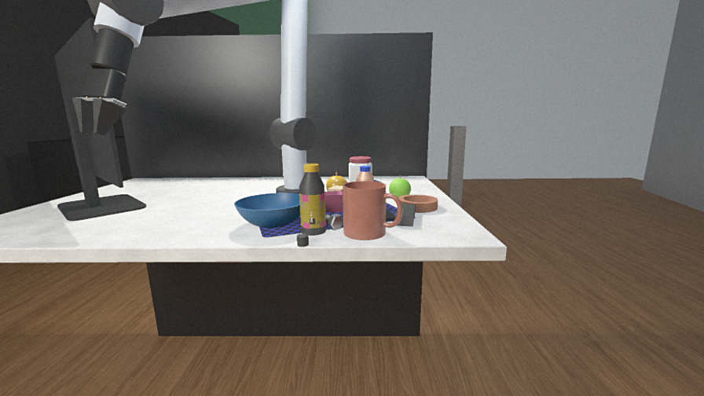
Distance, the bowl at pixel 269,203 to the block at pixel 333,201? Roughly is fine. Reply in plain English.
Roughly 157 mm.

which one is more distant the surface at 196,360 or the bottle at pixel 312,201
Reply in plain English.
I'd go with the surface at 196,360.

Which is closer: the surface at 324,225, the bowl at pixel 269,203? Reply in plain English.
It looks like the surface at 324,225 is nearer.

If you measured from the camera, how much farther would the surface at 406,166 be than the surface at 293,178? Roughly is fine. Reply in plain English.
The surface at 406,166 is 393 mm farther back.

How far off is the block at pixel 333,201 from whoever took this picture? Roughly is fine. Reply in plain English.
Estimated at 831 mm.

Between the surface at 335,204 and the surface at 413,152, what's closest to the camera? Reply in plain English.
The surface at 335,204, it seems.

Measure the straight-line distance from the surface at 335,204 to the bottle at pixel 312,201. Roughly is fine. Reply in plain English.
approx 182 mm

